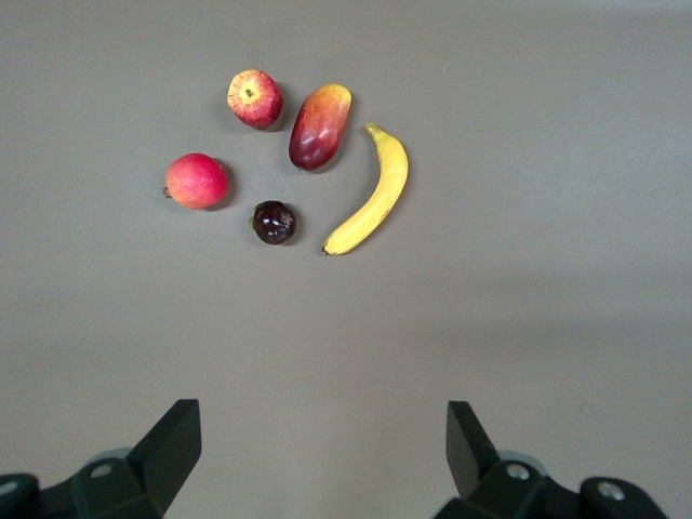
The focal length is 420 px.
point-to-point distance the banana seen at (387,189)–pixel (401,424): 35 centimetres
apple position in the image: (256,97)
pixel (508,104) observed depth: 58 centimetres
